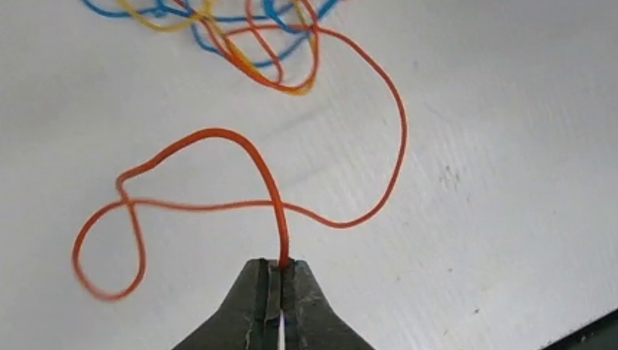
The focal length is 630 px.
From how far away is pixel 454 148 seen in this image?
295mm

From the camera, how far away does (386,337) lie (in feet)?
1.03

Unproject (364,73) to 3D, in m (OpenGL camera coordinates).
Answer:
(0.024, 0.045, -0.278)

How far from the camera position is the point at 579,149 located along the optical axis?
309 millimetres

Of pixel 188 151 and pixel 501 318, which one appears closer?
pixel 188 151

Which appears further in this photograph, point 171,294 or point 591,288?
point 591,288

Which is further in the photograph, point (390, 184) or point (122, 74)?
point (390, 184)

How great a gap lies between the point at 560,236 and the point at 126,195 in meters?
0.22

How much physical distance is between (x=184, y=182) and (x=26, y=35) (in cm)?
8.8

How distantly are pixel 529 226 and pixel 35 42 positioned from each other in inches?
9.66

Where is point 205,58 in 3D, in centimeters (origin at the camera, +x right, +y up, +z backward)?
(-4.5, 4.9, -26.3)

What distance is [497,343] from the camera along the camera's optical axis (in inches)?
12.99

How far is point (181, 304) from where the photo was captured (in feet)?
0.94

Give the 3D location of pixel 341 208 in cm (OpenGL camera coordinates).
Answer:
(1.4, -1.6, -29.2)

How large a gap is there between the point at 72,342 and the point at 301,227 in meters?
0.12

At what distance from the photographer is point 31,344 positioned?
279 millimetres

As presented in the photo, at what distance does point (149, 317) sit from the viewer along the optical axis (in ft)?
0.94

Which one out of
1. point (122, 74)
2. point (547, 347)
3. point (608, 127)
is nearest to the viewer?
point (122, 74)

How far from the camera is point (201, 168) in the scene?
0.899 feet

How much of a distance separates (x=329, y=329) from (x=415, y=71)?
0.669 ft

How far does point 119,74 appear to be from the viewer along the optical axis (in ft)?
0.84

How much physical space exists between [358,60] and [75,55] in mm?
120

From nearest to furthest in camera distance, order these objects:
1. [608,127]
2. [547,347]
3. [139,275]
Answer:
[139,275]
[608,127]
[547,347]
